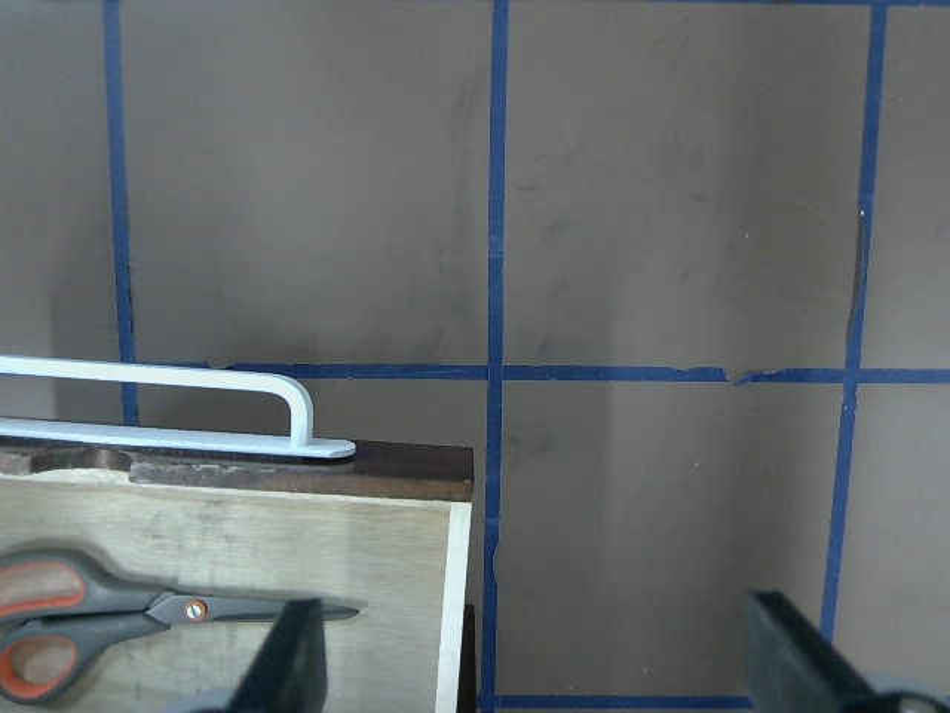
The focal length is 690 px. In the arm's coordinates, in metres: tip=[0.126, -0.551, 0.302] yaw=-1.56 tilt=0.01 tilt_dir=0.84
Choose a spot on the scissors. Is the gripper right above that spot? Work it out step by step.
Scissors: pixel (74, 609)
Going straight down, the gripper lands at: (501, 405)
Gap right in the picture ≈ -0.215 m
Gap up in the picture ≈ -0.079 m
Picture right, in the arm's axes = (cos(yaw), sin(yaw)) = (cos(-1.56), sin(-1.56)) = (0.011, -1.000)
Picture up, in the arm's axes = (-sin(yaw), cos(yaw)) = (1.000, 0.011)
Move = gap right × picture right + gap up × picture up = -0.215 × (0.011, -1.000) + (-0.079) × (1.000, 0.011) = (-0.081, 0.214) m
New position = tip + move = (0.126, -0.551) + (-0.081, 0.214) = (0.045, -0.337) m
Length of the move = √((-0.081)² + 0.214²) = 0.229 m
Lined up (within 0.02 m)? 0.229 ≥ 0.02, so no
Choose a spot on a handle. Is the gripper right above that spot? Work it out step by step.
Handle: pixel (302, 444)
Going straight down, the gripper lands at: (501, 405)
Gap right in the picture ≈ -0.091 m
Gap up in the picture ≈ 0.009 m (measured in the arm's xy plane; from this camera angle, the point appears below the landing spot)
Picture right, in the arm's axes = (cos(yaw), sin(yaw)) = (cos(-1.56), sin(-1.56)) = (0.011, -1.000)
Picture up, in the arm's axes = (-sin(yaw), cos(yaw)) = (1.000, 0.011)
Move = gap right × picture right + gap up × picture up = -0.091 × (0.011, -1.000) + 0.009 × (1.000, 0.011) = (0.008, 0.091) m
New position = tip + move = (0.126, -0.551) + (0.008, 0.091) = (0.134, -0.460) m
Length of the move = √(0.008² + 0.091²) = 0.091 m
Lined up (within 0.02 m)? 0.091 ≥ 0.02, so no
